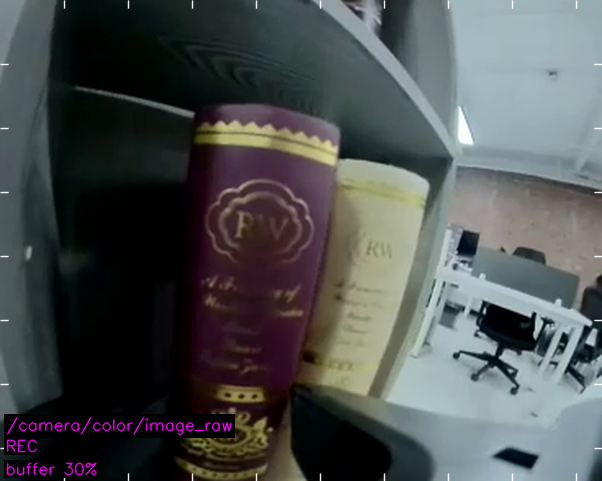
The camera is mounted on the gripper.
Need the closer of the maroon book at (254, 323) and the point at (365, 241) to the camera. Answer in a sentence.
That's the maroon book at (254, 323).

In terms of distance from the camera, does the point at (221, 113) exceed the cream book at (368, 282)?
Nope

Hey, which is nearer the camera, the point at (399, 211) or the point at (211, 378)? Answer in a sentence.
The point at (211, 378) is closer.

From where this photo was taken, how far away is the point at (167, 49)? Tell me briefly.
Close to 88 mm.

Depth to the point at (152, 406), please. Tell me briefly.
About 58 mm from the camera.

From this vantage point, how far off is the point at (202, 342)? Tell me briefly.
Estimated at 69 mm.

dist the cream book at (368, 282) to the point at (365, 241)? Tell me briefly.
Looks like 18 mm.

